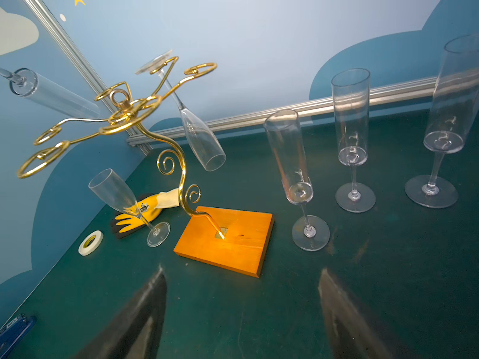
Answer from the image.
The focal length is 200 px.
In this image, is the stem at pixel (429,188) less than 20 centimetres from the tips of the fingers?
no
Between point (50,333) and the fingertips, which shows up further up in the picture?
the fingertips
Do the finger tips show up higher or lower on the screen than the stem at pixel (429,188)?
lower
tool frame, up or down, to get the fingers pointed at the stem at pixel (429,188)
down
